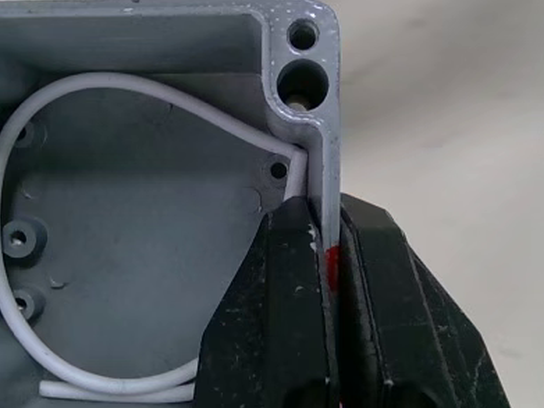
(1) does the surface at <228, 27> exceed 7 cm in distance from the camera
Answer in JSON.
Solution: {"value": true}
(2) I want the one farther from the camera, the surface at <22, 311> or the surface at <113, 4>. Answer in JSON.
Solution: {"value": "surface at <22, 311>"}
(3) From this vantage point, how far off is the surface at <142, 89>, in centimeters? Answer in JSON.
Solution: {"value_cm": 10.7}
(4) How far off is the surface at <269, 184> from whoever took this picture, in centimeters? Answer in JSON.
Solution: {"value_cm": 11.1}
(5) The surface at <113, 4> is how far from the surface at <22, 311>, in centimeters? Answer in JSON.
Solution: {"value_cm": 6.9}
